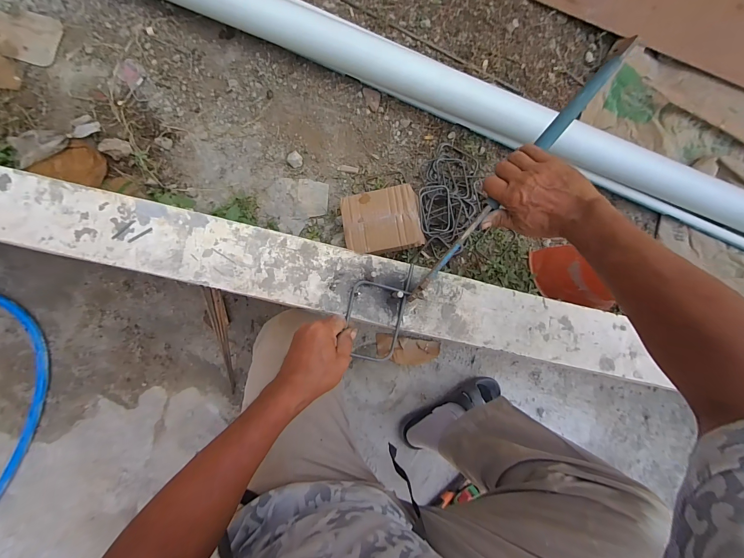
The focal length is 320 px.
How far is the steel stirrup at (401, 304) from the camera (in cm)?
45.7
